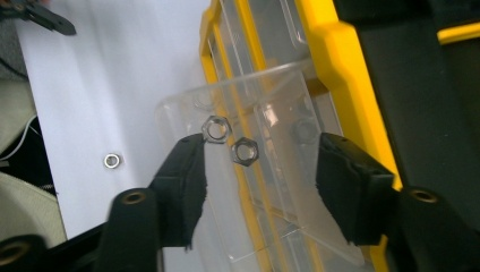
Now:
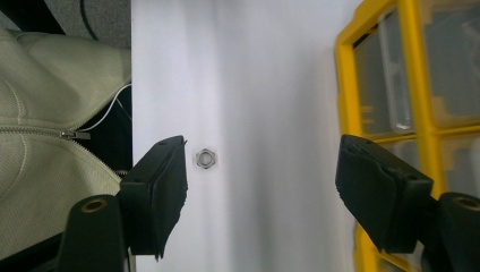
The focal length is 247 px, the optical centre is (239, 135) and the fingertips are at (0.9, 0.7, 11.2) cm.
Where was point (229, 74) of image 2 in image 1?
[120, 92]
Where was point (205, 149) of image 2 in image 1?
[110, 153]
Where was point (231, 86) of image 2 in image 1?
[124, 101]
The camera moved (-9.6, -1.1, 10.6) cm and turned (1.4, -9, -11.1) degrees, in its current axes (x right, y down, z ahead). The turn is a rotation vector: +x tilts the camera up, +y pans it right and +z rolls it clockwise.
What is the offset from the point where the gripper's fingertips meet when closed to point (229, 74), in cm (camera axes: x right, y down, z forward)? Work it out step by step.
Match in image 1: (120, 92)
Lens distortion: small
Without the rotation = (120, 92) rotated by (-1.4, 9, 11.1) degrees = (174, 83)
Parallax in x = 174 - 229 = -55 px
Pixels from centre = 174 - 239 = -65 px
Depth = (focal length * move right - pixels from centre * move ahead) / parallax = (247 * (-9.6) - (-65) * 10.6) / (-55) = (-2371.2 - (-689)) / (-55) = -1682.2 / (-55) = 30.6 cm
Right of the camera = (x - centre x) * depth / focal length = (229 - 239) * 30.6 / 247 = -1.2 cm
Down from the camera = (y - centre y) * depth / focal length = (74 - 135) * 30.6 / 247 = -7.6 cm
Offset = (right, down, depth) - fingertips = (-1.2, -7.6, 30.6) - (0.9, 0.7, 11.2) = (-2.1, -8.3, 19.4) cm
Between the fingers? no
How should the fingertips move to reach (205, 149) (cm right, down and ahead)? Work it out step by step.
Match in image 1: (110, 153)
Lens distortion: small
Without the rotation = (110, 153) rotated by (-1.4, 9, 11.1) degrees = (154, 138)
Parallax in x = 154 - 205 = -51 px
Pixels from centre = 154 - 239 = -85 px
Depth = (focal length * move right - pixels from centre * move ahead) / parallax = (247 * (-9.6) - (-85) * 10.6) / (-51) = (-2371.2 - (-901)) / (-51) = -1470.2 / (-51) = 28.8 cm
Right of the camera = (x - centre x) * depth / focal length = (205 - 239) * 28.8 / 247 = -4.0 cm
Down from the camera = (y - centre y) * depth / focal length = (149 - 135) * 28.8 / 247 = 1.6 cm
Offset = (right, down, depth) - fingertips = (-4.0, 1.6, 28.8) - (0.9, 0.7, 11.2) = (-4.9, 0.9, 17.6) cm
Between the fingers? no
